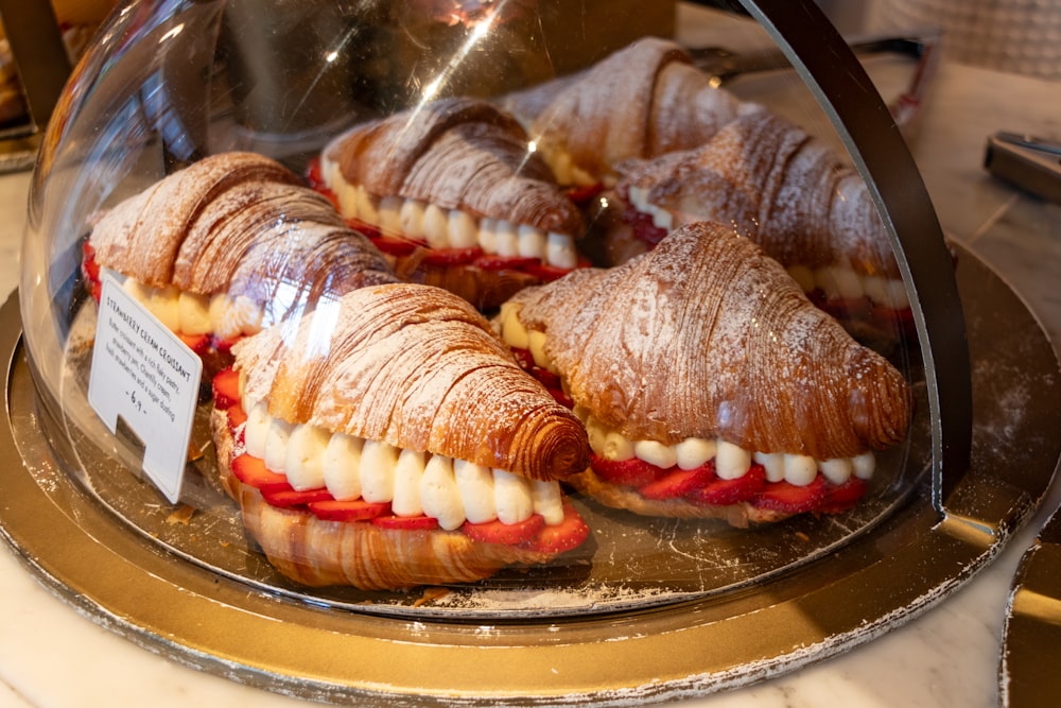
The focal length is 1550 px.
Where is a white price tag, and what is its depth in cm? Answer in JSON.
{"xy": [145, 384], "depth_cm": 57.0}
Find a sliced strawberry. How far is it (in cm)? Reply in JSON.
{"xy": [348, 510], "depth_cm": 54.0}
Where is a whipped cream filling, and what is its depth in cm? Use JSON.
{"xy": [689, 446], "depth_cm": 56.1}
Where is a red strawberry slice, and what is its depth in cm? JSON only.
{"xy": [505, 531], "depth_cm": 53.4}
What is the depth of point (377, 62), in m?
0.622
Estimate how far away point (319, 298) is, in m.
0.565
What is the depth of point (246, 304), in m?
0.598
